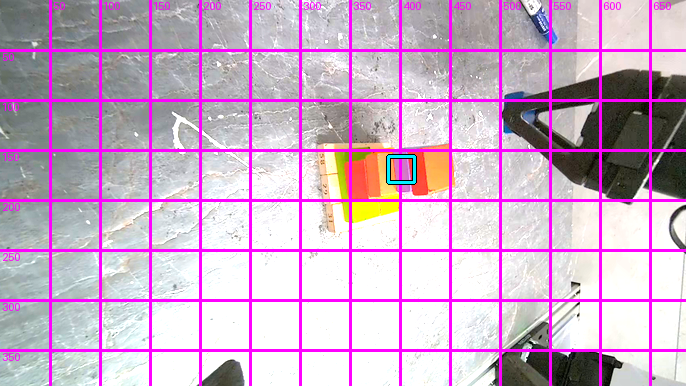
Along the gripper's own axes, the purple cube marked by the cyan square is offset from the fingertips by 2 cm right, 3 cm up and 13 cm forward.
